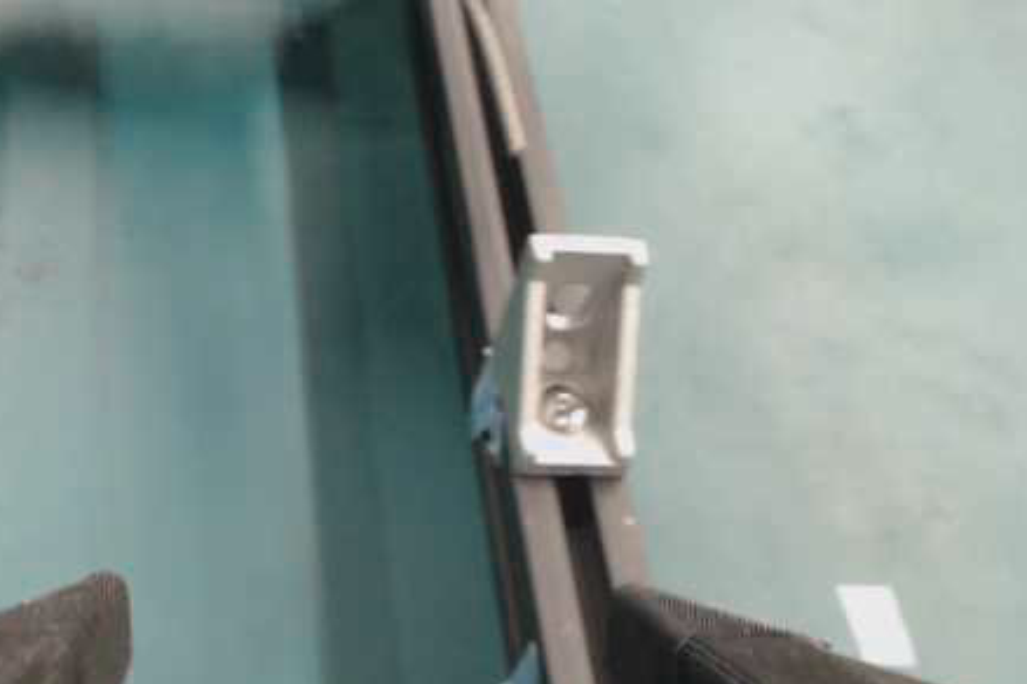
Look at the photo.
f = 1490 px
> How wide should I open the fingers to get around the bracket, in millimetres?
26 millimeters
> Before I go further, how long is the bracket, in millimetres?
38 millimeters
